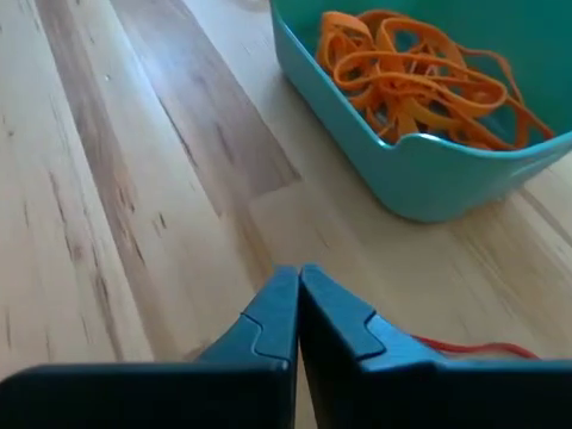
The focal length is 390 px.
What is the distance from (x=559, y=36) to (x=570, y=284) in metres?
0.104

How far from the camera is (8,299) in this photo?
0.143 meters

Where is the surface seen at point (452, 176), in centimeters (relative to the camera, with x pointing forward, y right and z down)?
(13.1, 5.5, -1.2)

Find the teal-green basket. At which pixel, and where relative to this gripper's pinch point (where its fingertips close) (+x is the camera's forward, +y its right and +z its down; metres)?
(436, 179), offset (0.026, 0.047, -0.030)

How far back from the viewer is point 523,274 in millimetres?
165

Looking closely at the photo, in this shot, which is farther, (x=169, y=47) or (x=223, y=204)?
(x=169, y=47)

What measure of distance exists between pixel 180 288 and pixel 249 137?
8.3cm

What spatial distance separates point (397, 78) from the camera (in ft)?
0.598

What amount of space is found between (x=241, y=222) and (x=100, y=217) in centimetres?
6.1

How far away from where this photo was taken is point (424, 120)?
0.182 meters

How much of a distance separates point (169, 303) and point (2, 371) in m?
0.062

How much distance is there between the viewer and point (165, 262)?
156 millimetres

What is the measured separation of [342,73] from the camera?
0.655 feet

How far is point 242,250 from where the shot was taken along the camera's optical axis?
161mm

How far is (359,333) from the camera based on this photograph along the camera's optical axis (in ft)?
0.221

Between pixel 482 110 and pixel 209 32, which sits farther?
pixel 209 32

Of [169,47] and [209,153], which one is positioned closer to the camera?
[209,153]

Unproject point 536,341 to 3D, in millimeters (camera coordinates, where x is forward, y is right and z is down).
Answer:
(151, 94, 48)

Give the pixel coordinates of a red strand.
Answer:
[473,349]
